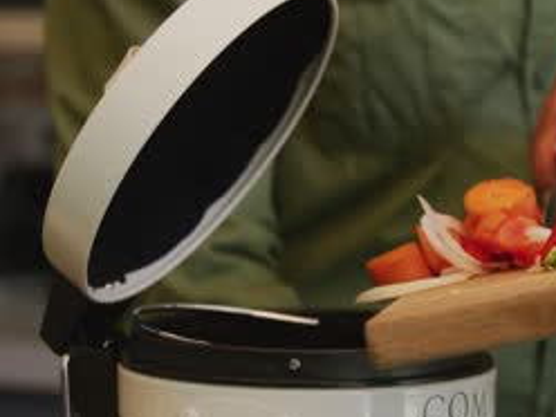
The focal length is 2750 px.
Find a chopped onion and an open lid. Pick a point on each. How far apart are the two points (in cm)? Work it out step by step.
Chopped onion: pixel (409, 288), depth: about 129.0 cm
Open lid: pixel (187, 126), depth: about 130.3 cm
Gap in the image plane: about 13.0 cm
Depth gap = 130.3 - 129.0 = 1.3 cm
Straight-line distance = sqrt(gap in the image plane^2 + depth gap^2) = sqrt(13.0^2 + 1.3^2) = 13.1 cm
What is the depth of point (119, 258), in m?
1.303
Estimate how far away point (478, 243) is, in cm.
132.7
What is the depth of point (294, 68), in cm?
137.1
